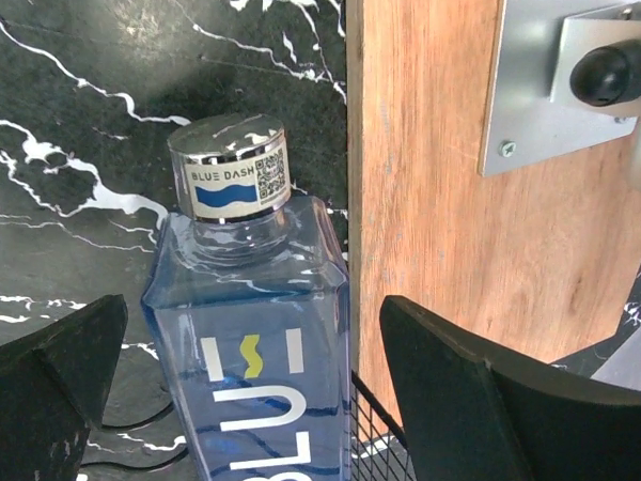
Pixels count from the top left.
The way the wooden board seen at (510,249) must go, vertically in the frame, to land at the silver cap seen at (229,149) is up.
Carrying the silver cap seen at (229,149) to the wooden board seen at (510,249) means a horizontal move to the right in the frame.
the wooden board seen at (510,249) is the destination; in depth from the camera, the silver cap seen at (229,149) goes farther
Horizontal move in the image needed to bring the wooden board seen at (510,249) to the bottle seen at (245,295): left.
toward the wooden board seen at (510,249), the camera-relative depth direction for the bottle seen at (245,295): farther
